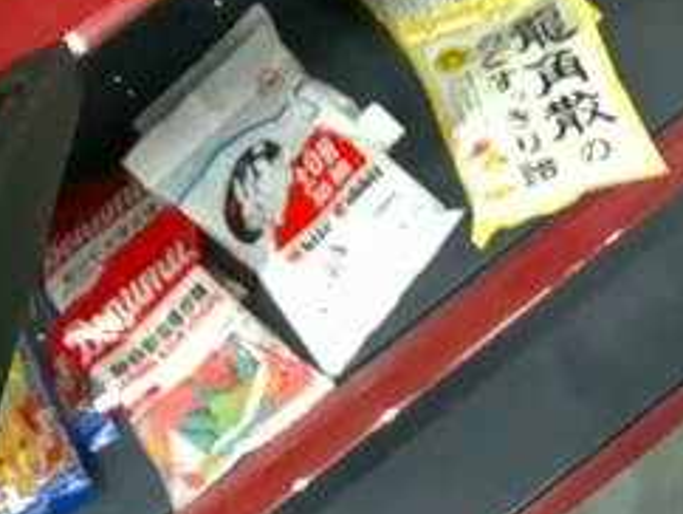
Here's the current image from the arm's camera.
The white packet at x=300, y=199 is at a depth of 0.636 m.
The potato-slice bag at x=546, y=134 appears at a camera distance of 0.623 m.
The breadth of the white packet at x=300, y=199 is about 0.113 m.
